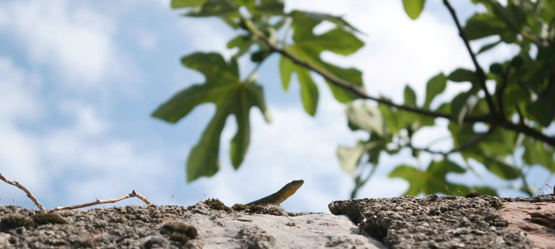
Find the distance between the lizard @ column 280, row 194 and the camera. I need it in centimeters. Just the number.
55.0
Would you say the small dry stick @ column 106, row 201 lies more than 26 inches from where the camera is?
no
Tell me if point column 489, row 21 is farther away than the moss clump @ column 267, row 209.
no
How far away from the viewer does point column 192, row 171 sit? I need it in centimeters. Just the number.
17.8
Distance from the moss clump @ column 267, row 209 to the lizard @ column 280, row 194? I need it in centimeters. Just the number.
13.0
